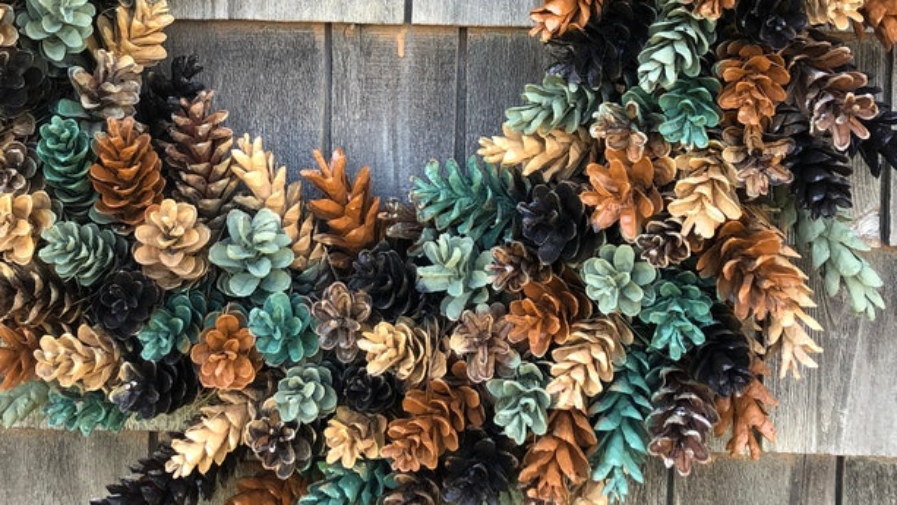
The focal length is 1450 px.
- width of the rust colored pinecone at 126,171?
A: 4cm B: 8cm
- A
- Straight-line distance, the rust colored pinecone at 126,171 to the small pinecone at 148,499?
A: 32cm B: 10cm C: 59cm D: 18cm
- D
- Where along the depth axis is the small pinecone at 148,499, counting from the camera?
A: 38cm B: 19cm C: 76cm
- C
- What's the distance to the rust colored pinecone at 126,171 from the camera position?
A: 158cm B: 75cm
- B
